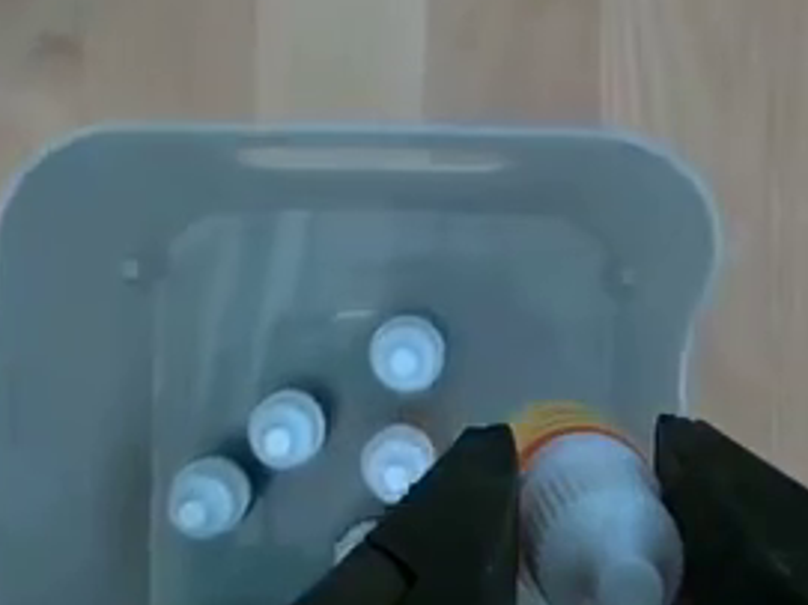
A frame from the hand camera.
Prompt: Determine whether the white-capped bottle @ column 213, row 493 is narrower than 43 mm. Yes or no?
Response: Yes.

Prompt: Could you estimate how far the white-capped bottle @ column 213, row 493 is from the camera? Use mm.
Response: 209 mm.

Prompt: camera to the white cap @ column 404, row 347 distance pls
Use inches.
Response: 9.1 in.

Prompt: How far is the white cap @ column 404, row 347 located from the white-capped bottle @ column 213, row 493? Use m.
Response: 0.054 m.

